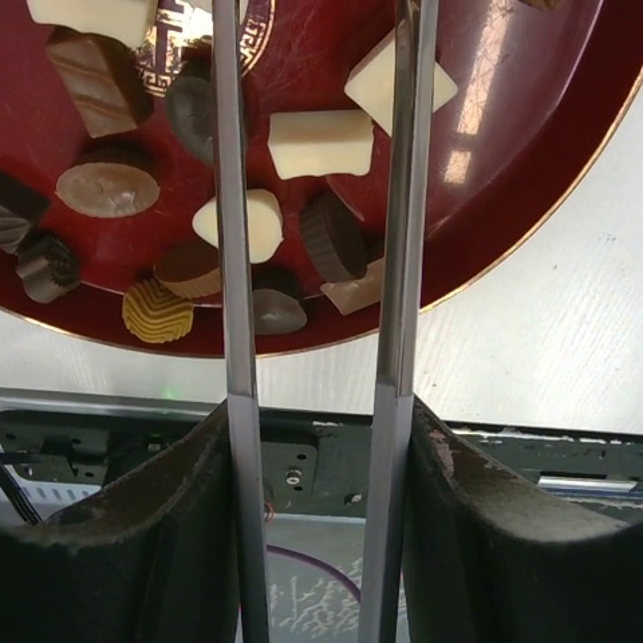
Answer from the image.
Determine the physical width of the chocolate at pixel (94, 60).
About 2.5 cm
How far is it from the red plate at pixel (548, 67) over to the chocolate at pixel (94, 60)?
About 15.0 cm
